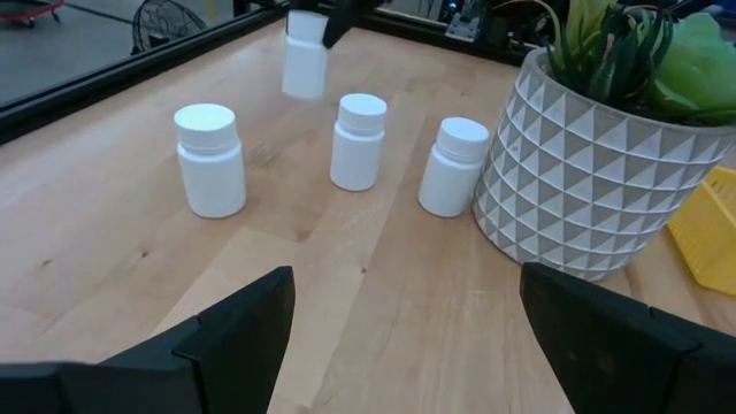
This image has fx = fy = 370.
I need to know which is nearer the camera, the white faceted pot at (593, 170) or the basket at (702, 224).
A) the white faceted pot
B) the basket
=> A
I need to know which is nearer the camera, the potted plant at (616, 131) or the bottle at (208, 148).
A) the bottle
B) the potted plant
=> B
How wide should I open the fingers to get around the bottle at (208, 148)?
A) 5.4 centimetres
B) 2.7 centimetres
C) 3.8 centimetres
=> C
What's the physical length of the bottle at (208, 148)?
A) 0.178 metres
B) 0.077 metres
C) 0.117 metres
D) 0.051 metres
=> B
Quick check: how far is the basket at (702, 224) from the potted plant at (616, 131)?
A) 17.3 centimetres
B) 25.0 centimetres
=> A
